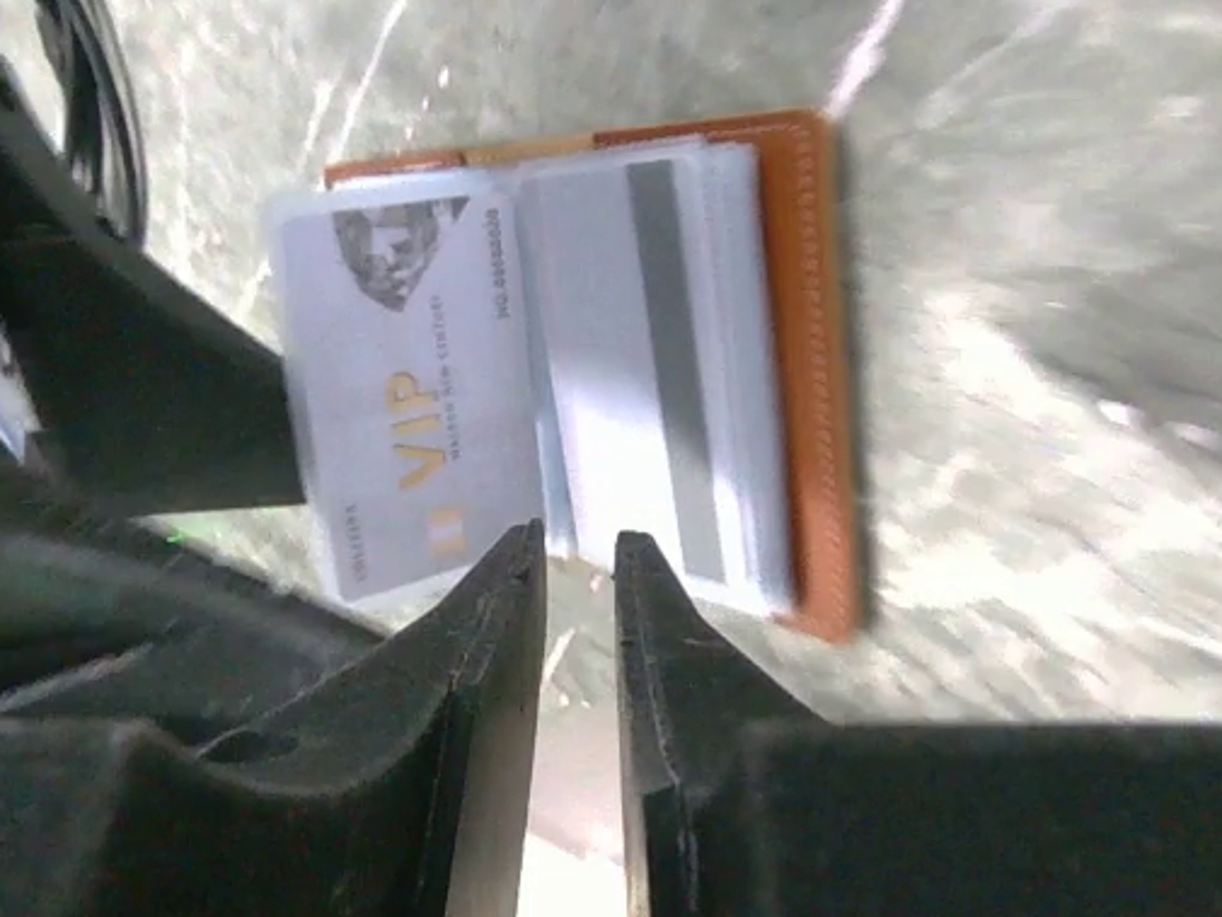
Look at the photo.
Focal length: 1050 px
Depth of the brown card holder at pixel 787,136 from the viewer in metres?
About 0.189 metres.

Before I do anything, I need to know how wide the pale VIP credit card at pixel 395,252 is. (in metres)
About 0.055 metres.

How long does the pale VIP credit card at pixel 395,252 measure from end to end in metres?
About 0.091 metres.

Camera-to-pale VIP credit card at pixel 395,252 range in metres?
About 0.227 metres.

Quick check: how far is the pale VIP credit card at pixel 395,252 from the brown card holder at pixel 787,136 in metres?
About 0.088 metres.

